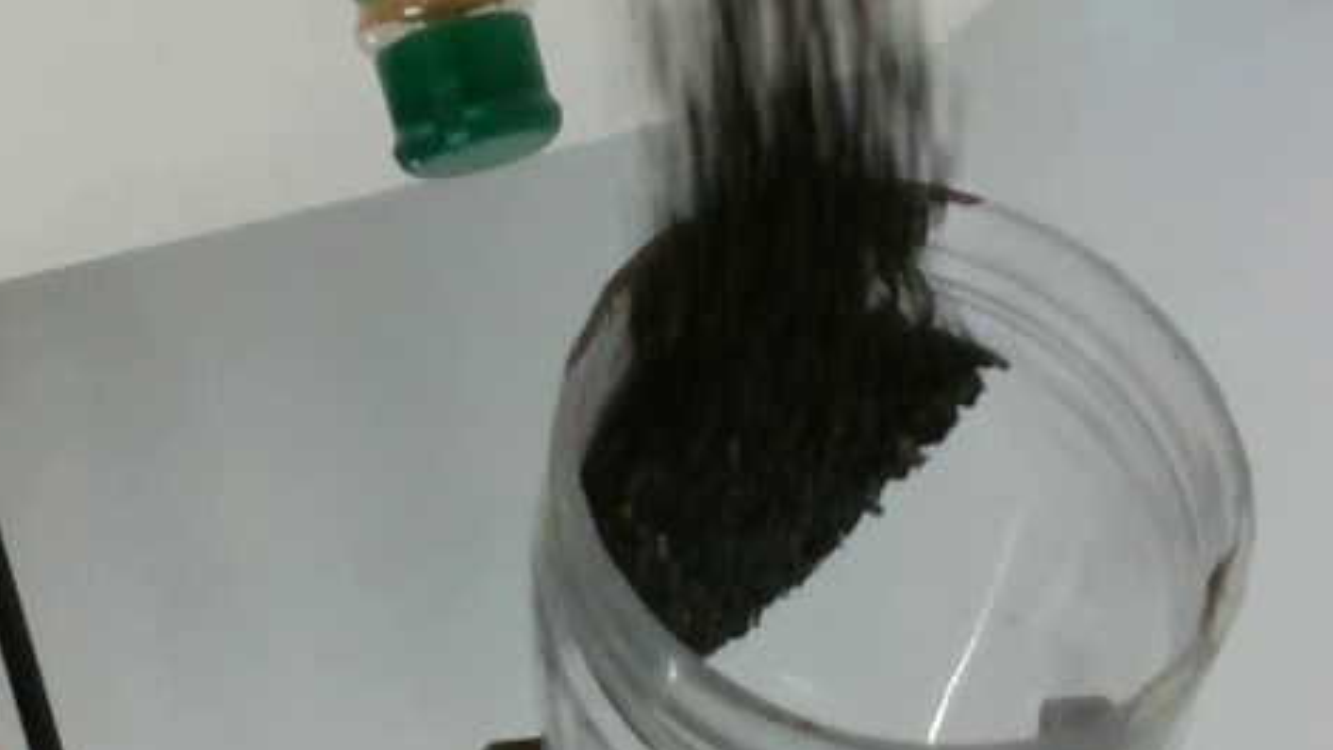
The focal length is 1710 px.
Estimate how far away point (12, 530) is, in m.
1.11
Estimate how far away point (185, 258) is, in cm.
107.3
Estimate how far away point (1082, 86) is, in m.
0.96
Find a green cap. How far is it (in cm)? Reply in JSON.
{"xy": [468, 97], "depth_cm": 33.8}
